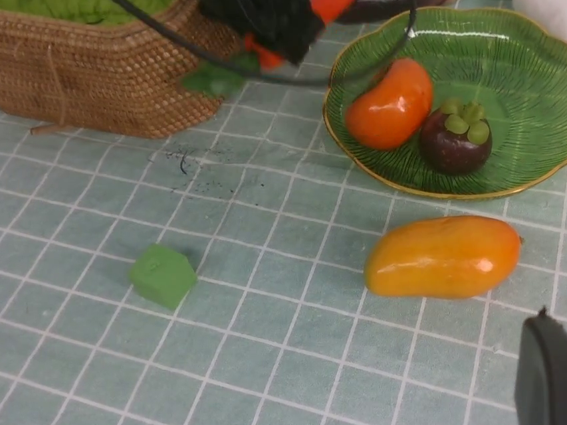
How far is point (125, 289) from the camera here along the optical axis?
524 mm

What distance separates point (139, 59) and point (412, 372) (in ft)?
1.125

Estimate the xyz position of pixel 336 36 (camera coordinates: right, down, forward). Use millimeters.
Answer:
(60, -198, 677)

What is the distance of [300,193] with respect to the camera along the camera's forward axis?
55.3cm

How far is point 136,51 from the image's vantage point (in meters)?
0.523

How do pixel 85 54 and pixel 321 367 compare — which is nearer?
pixel 321 367

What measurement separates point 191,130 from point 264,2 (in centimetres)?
20.5

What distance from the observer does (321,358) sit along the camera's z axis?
458 millimetres

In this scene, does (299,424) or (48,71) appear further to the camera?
(48,71)

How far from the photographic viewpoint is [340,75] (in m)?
0.592

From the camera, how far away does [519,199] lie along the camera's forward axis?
1.681 ft

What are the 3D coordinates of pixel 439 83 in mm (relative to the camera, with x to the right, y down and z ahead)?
(160, -134, 612)

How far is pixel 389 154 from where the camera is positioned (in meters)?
0.555

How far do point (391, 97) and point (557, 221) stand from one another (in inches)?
6.96

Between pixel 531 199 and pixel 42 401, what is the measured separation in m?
0.427

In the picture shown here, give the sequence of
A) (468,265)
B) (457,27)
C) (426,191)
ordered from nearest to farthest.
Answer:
(468,265), (426,191), (457,27)

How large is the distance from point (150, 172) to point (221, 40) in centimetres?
14.5

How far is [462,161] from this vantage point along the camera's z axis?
50.5 cm

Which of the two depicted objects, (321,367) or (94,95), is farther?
(94,95)

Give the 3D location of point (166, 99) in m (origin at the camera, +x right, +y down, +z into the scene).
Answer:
(-0.108, -0.106, 0.576)

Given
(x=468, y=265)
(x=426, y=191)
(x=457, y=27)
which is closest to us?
(x=468, y=265)

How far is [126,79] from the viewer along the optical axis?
546mm

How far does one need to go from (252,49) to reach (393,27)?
0.178 m
